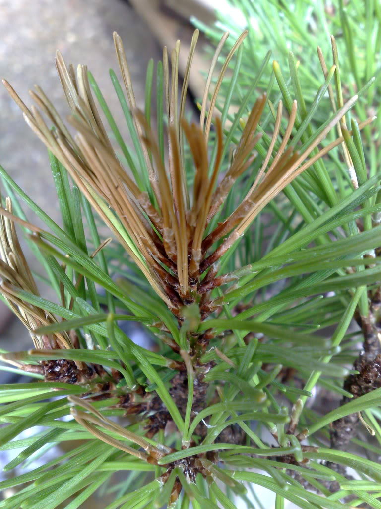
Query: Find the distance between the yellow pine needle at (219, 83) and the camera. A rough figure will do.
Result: I'd estimate 11 centimetres.
